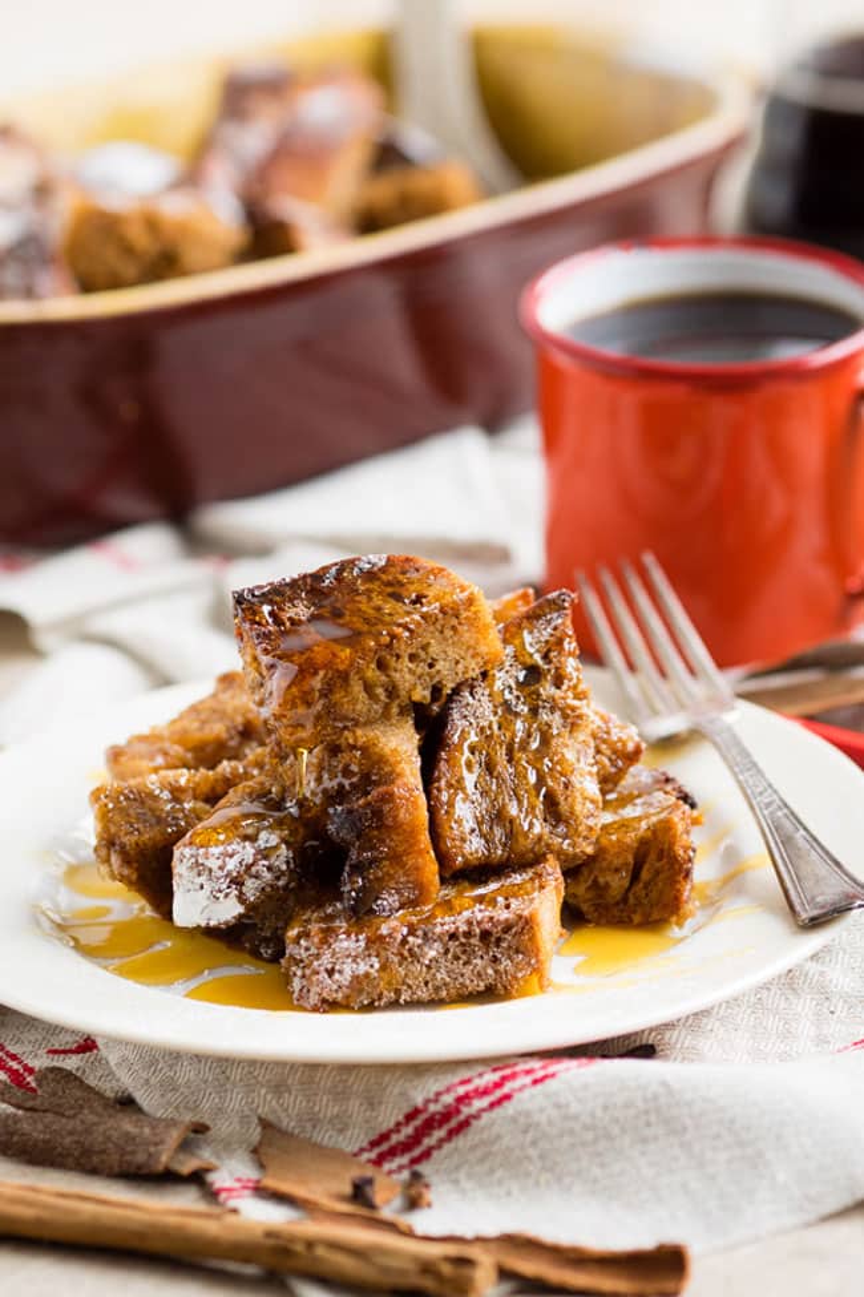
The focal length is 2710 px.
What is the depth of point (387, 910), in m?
0.541
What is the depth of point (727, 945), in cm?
54.4
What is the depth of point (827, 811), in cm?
58.4
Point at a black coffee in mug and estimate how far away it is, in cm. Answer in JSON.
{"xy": [715, 328], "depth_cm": 74.6}
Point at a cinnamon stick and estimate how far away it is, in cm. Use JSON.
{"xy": [321, 1174], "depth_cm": 52.3}
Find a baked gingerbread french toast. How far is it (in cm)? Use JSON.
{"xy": [395, 790], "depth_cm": 53.8}
